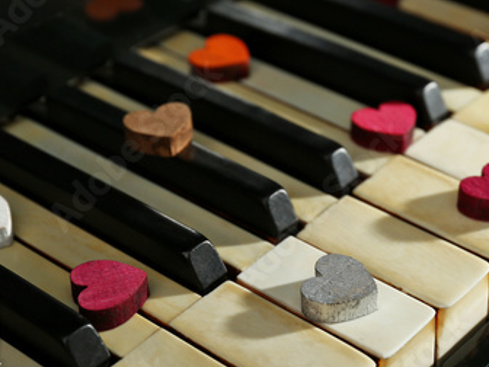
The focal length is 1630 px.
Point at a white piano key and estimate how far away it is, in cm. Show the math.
Location: (367, 332)
Opposite edges: (261, 258), (431, 366)
Apparent span = √((431 - 261)² + (366 - 258)²) = 201 px
Actual span ≈ 4.8 cm
Distance from the camera = focal length × actual span / apparent span = 1630 × 4.8 / 201 = 38.9 cm
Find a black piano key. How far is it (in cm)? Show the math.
Location: (176, 171)
Opposite edges: (45, 101), (296, 223)
Apparent span = √((296 - 45)² + (223 - 101)²) = 279 px
Actual span ≈ 7.3 cm
Distance from the camera = focal length × actual span / apparent span = 1630 × 7.3 / 279 = 42.6 cm
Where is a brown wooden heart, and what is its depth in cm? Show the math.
Location: (160, 128)
Opposite edges: (125, 131), (192, 127)
Apparent span = √((192 - 125)² + (131 - 127)²) = 67 px
Actual span ≈ 1.8 cm
Distance from the camera = focal length × actual span / apparent span = 1630 × 1.8 / 67 = 43.8 cm
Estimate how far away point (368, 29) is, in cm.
48.9
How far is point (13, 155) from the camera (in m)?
0.429
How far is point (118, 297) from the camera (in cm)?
38.6
